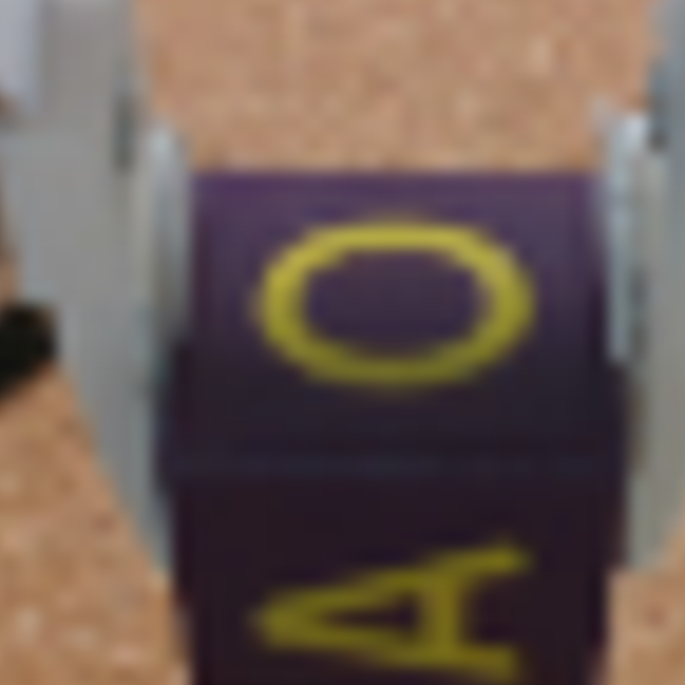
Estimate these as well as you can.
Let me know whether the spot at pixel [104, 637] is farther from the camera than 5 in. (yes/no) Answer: yes
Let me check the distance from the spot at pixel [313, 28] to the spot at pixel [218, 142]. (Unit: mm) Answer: 39 mm
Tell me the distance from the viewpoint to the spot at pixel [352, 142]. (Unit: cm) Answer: 35.1 cm
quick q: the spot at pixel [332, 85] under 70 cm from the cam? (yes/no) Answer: yes
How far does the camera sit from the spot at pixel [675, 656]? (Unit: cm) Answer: 26.0 cm
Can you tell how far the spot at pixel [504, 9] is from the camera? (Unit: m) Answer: 0.380 m
